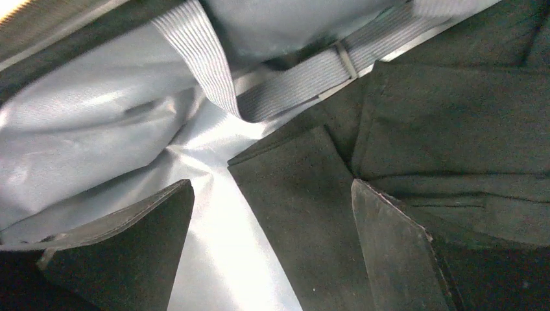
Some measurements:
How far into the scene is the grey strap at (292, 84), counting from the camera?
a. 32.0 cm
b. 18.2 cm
b.
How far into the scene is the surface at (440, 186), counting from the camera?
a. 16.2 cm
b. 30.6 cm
a.
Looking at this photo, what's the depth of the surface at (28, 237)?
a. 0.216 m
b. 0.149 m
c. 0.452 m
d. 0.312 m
b.
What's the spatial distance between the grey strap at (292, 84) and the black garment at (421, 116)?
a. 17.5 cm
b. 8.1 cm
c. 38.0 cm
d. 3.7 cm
b.
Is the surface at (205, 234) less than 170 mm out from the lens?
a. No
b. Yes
a.
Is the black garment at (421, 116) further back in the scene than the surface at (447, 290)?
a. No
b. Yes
b.
